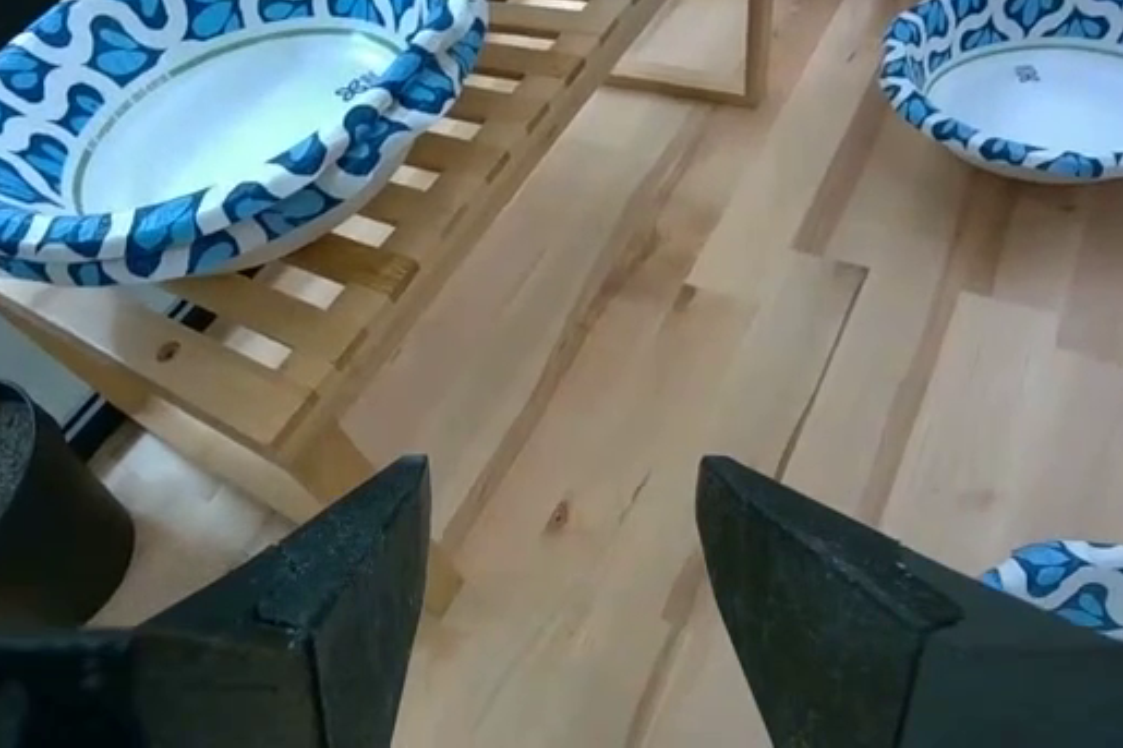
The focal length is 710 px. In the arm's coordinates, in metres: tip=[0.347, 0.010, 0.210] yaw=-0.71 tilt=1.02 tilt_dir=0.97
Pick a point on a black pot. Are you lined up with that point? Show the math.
Black pot: at (38, 576)
Where the gripper would land if it went straight down: (629, 741)
Offset right in the picture ≈ -0.259 m
Offset up in the picture ≈ 0.067 m
Picture right, in the arm's axes = (cos(yaw), sin(yaw)) = (cos(-0.71), sin(-0.71)) = (0.758, -0.652)
Picture up, in the arm's axes = (-sin(yaw), cos(yaw)) = (0.652, 0.758)
Move = offset right · picture right + offset up · picture up = -0.259 · (0.758, -0.652) + 0.067 · (0.652, 0.758) = (-0.153, 0.220) m
New position = tip + move = (0.347, 0.010) + (-0.153, 0.220) = (0.194, 0.230) m
Length of the move = √((-0.153)² + 0.220²) = 0.268 m
Lined up (within 0.02 m)? 0.268 ≥ 0.02, so no
